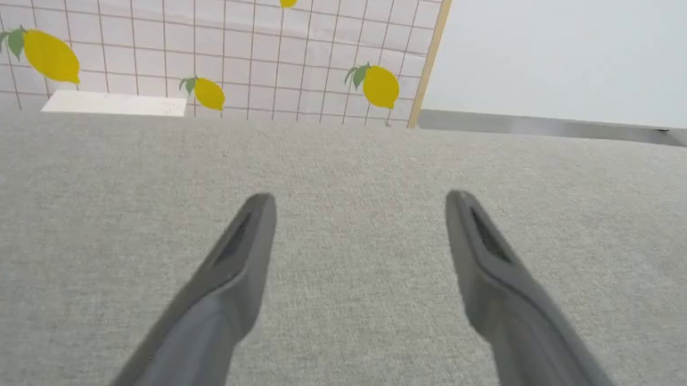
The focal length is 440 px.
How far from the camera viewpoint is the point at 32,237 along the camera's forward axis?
0.197 m

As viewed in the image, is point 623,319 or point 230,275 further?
point 623,319

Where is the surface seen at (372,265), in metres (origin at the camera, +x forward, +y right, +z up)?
(0.221, 0.014, -0.036)

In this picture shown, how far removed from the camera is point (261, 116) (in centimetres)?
86.1

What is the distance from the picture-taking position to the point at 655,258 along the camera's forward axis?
0.904 feet

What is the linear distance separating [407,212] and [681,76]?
1.446m

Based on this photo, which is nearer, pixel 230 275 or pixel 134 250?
pixel 230 275

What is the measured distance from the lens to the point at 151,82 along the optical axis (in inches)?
30.52

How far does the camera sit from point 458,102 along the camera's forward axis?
1.144 m

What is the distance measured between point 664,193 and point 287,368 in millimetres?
362

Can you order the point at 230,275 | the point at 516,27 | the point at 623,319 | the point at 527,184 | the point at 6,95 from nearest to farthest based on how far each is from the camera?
the point at 230,275, the point at 623,319, the point at 527,184, the point at 6,95, the point at 516,27

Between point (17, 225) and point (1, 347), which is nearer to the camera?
point (1, 347)

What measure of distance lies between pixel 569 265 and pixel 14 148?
13.30 inches

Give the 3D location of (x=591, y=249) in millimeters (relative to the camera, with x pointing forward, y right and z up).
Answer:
(269, 155, -35)

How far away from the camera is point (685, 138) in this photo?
1441 mm

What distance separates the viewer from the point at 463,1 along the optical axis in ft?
3.184

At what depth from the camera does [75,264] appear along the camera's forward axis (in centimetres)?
19.0

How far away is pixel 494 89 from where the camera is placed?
1144mm

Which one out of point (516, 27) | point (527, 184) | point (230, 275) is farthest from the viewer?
point (516, 27)

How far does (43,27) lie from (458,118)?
947 millimetres

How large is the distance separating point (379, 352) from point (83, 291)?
12.5 centimetres

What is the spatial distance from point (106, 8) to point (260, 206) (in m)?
0.753

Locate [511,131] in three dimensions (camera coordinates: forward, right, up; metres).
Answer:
(1.250, 0.489, 0.181)
